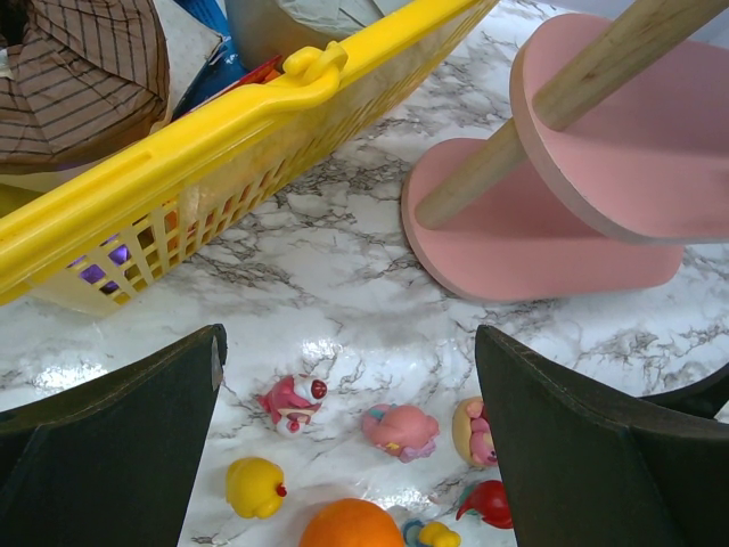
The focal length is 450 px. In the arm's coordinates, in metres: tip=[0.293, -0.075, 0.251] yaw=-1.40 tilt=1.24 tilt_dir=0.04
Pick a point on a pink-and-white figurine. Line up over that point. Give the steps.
Pink-and-white figurine: pixel (292, 401)
Going straight down, the gripper lands at: (254, 394)
Gap right in the picture ≈ 0.021 m
Gap up in the picture ≈ -0.009 m
Picture right, in the arm's axes = (cos(yaw), sin(yaw)) = (cos(-1.40), sin(-1.40)) = (0.170, -0.985)
Picture up, in the arm's axes = (-sin(yaw), cos(yaw)) = (0.985, 0.170)
Move = gap right × picture right + gap up × picture up = 0.021 × (0.170, -0.985) + (-0.009) × (0.985, 0.170) = (-0.005, -0.022) m
New position = tip + move = (0.293, -0.075) + (-0.005, -0.022) = (0.288, -0.097) m
Distance to move = √((-0.005)² + (-0.022)²) = 0.023 m
Lined up before moving (within 0.02 m)? 0.023 ≥ 0.02, so no
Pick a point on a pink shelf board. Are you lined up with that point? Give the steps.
Pink shelf board: pixel (639, 168)
Going straight down, the gripper lands at: (254, 394)
Gap right in the picture ≈ 0.220 m
Gap up in the picture ≈ 0.140 m
Picture right, in the arm's axes = (cos(yaw), sin(yaw)) = (cos(-1.40), sin(-1.40)) = (0.170, -0.985)
Picture up, in the arm's axes = (-sin(yaw), cos(yaw)) = (0.985, 0.170)
Move = gap right × picture right + gap up × picture up = 0.220 × (0.170, -0.985) + 0.140 × (0.985, 0.170) = (0.175, -0.193) m
New position = tip + move = (0.293, -0.075) + (0.175, -0.193) = (0.468, -0.268) m
Distance to move = √(0.175² + (-0.193)²) = 0.261 m
Lined up (within 0.02 m)? 0.261 ≥ 0.02, so no
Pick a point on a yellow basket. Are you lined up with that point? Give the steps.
Yellow basket: pixel (178, 187)
Going straight down, the gripper lands at: (254, 394)
Gap right in the picture ≈ -0.060 m
Gap up in the picture ≈ 0.049 m
Picture right, in the arm's axes = (cos(yaw), sin(yaw)) = (cos(-1.40), sin(-1.40)) = (0.170, -0.985)
Picture up, in the arm's axes = (-sin(yaw), cos(yaw)) = (0.985, 0.170)
Move = gap right × picture right + gap up × picture up = -0.060 × (0.170, -0.985) + 0.049 × (0.985, 0.170) = (0.038, 0.067) m
New position = tip + move = (0.293, -0.075) + (0.038, 0.067) = (0.331, -0.008) m
Distance to move = √(0.038² + 0.067²) = 0.077 m
Lined up (within 0.02 m)? 0.077 ≥ 0.02, so no
